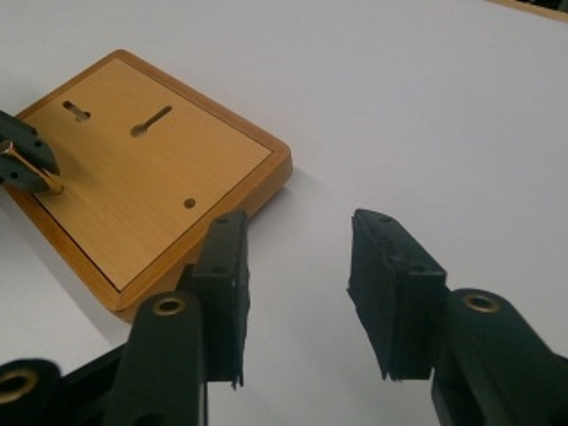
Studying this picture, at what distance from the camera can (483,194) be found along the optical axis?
22.7 cm

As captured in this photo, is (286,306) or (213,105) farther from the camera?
(213,105)

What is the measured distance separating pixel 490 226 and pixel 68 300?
0.740ft

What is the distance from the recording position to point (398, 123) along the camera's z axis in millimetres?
265

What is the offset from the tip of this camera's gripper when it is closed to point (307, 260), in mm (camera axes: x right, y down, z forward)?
(8, 18, 89)

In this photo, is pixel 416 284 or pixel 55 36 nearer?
pixel 416 284

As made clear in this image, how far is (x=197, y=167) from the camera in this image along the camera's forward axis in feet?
0.695

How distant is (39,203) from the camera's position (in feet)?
0.668

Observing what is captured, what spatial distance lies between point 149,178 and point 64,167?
0.055 m

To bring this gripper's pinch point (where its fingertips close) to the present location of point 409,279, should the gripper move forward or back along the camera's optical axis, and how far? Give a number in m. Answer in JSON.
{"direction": "back", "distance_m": 0.040}

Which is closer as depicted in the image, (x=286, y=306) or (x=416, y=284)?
(x=416, y=284)

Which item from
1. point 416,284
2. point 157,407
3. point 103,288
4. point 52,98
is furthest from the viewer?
point 52,98

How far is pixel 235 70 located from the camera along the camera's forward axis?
1.011ft

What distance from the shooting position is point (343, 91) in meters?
0.288

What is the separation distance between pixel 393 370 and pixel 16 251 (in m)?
0.215

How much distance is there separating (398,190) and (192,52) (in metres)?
0.215

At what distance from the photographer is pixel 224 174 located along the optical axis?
8.16 inches

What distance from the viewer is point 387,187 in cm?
23.1

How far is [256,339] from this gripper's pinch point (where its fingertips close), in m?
0.084

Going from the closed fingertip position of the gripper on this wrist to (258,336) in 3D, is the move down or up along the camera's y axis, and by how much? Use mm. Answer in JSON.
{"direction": "down", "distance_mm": 51}

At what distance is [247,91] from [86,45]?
16.8 centimetres

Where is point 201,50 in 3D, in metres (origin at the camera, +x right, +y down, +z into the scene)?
(-0.071, -0.140, 0.328)

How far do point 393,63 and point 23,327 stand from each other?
0.304 meters

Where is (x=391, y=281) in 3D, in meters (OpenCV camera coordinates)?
(0.021, 0.013, 0.076)

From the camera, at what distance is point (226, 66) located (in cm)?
31.2

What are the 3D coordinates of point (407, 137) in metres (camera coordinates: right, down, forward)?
(0.081, -0.050, 0.256)

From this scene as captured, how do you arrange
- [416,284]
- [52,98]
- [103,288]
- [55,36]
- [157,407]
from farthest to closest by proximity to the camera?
1. [55,36]
2. [52,98]
3. [103,288]
4. [416,284]
5. [157,407]
